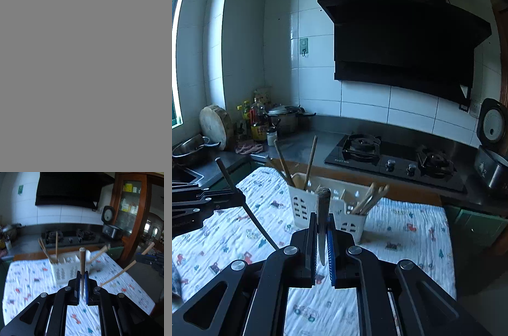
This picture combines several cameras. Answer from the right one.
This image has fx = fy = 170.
How far does the black gas hob seen at (396, 156) lie from the point of view of this shot?
Answer:
It's about 927 mm away.
how far is it the black range hood seen at (402, 44) to the black gas hob seen at (396, 156)
Answer:
Around 673 mm, point to point.
What's the camera-distance offset of the point at (371, 167) beyond the point at (294, 193)?
Answer:
427 mm more distance.
How far into the scene is the black range hood seen at (402, 44), counting from the camera?
Answer:
734 mm, roughly.
